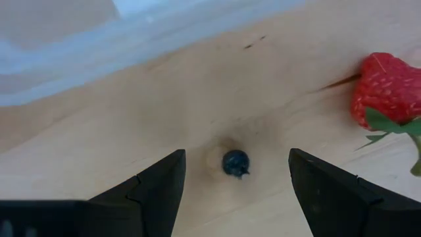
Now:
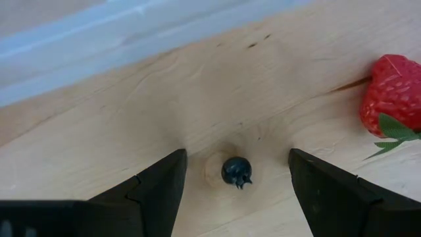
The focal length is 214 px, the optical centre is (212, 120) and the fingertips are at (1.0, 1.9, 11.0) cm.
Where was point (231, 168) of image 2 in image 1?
[230, 160]
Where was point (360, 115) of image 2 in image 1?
[350, 110]
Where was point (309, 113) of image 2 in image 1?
[303, 109]
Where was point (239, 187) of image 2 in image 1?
[238, 178]
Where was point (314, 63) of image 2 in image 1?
[307, 62]
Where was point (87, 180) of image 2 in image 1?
[100, 172]
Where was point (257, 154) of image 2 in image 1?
[255, 147]
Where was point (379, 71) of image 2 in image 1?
[367, 68]
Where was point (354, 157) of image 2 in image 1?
[347, 151]
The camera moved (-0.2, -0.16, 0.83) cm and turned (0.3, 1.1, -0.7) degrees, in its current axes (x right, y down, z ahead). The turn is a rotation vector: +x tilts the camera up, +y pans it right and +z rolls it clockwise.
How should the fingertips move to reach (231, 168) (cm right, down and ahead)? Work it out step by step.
In image 1: (230, 160)
Lens distortion: small
With the camera's turn undone = (230, 160) rotated by (-0.3, -1.1, 0.7) degrees = (225, 161)
Disparity in y = 161 - 168 = -7 px, too small to triangulate
Estimated depth ~ 10.6 cm
Right of the camera = (x - centre x) * depth / focal length = (231 - 212) * 10.6 / 214 = 0.9 cm
Down from the camera = (y - centre y) * depth / focal length = (168 - 120) * 10.6 / 214 = 2.4 cm
From the fingertips = (right, down, depth) - fingertips = (0.9, 2.4, 10.6) - (1.0, 1.9, 11.0) = (-0.1, 0.5, -0.4) cm
Between the fingers? yes
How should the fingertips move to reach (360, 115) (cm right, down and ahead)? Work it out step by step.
In image 1: (350, 110)
Lens distortion: small
With the camera's turn undone = (350, 110) rotated by (-0.3, -1.1, 0.7) degrees = (344, 113)
Disparity in x = 344 - 360 = -16 px
Pixels from centre = 344 - 212 = 132 px
Depth = (focal length * move right - pixels from centre * move ahead) / disparity = (214 * (-0.2) - 132 * 0.83) / (-16) = (-42.8 - 109.56) / (-16) = -152.36 / (-16) = 9.5 cm
Right of the camera = (x - centre x) * depth / focal length = (360 - 212) * 9.5 / 214 = 6.6 cm
Down from the camera = (y - centre y) * depth / focal length = (115 - 120) * 9.5 / 214 = -0.2 cm
From the fingertips = (right, down, depth) - fingertips = (6.6, -0.2, 9.5) - (1.0, 1.9, 11.0) = (5.6, -2.1, -1.5) cm
Between the fingers? no
